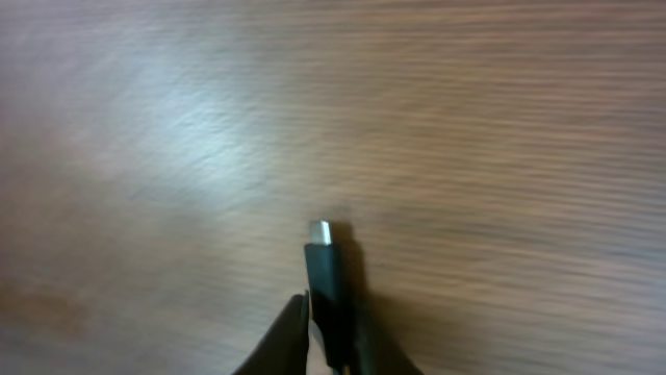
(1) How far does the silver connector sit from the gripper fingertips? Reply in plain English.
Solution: Around 23 mm to the silver connector.
